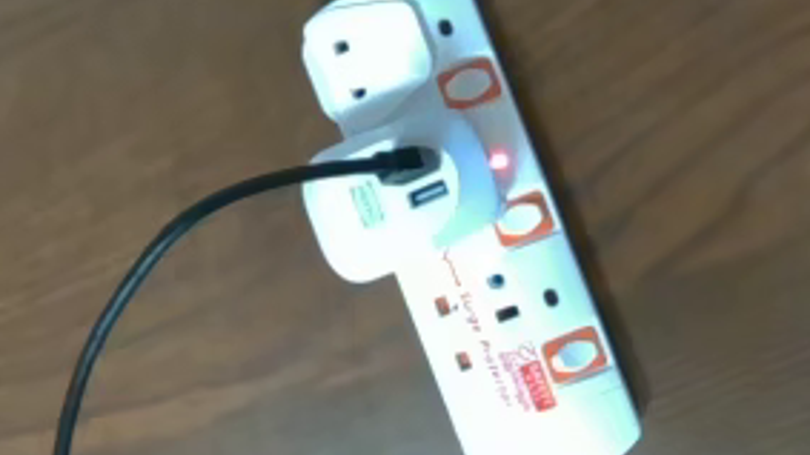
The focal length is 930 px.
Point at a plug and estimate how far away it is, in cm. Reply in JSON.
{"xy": [390, 216], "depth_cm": 32.8}
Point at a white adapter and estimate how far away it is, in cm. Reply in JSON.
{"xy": [459, 227], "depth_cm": 32.9}
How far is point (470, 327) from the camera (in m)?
0.354
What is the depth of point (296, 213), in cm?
40.0
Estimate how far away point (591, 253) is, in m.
0.369
